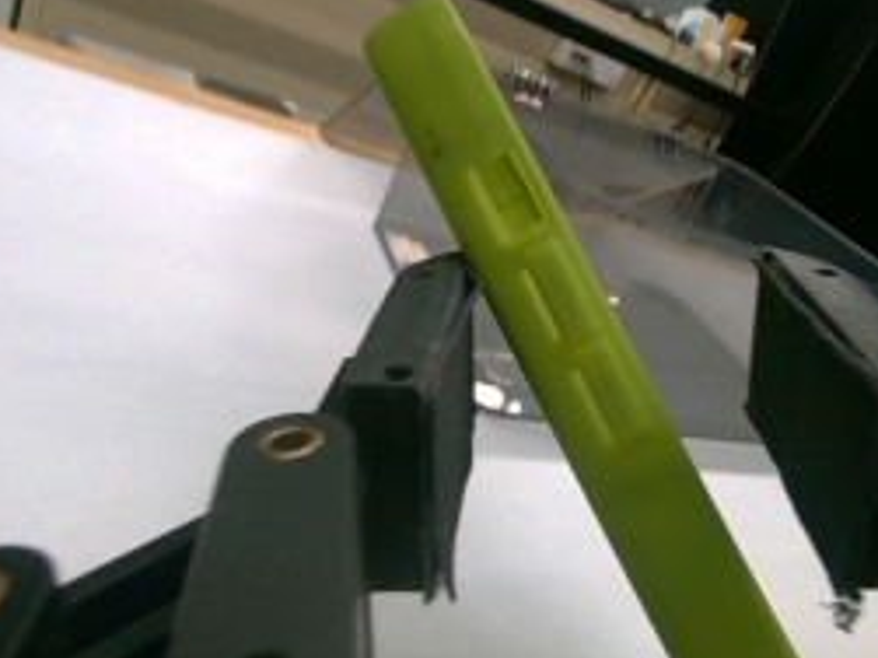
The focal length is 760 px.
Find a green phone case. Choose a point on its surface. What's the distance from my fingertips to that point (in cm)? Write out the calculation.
Where the fingertips would meet: pixel (605, 319), depth: about 11.4 cm
Green phone case: pixel (704, 607), depth: about 10.8 cm
Ahead = object depth - fingertip depth = 10.8 - 11.4 = -0.6 cm
Right of the fingertips: about 1.4 cm
Down from the fingertips: about 4.1 cm
Distance = sqrt(ahead^2 + right^2 + down^2) = sqrt((-0.6)^2 + 1.4^2 + 4.1^2) = 4.4 cm
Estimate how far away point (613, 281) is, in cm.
28.2
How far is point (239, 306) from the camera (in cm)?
28.5
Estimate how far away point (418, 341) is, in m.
0.081
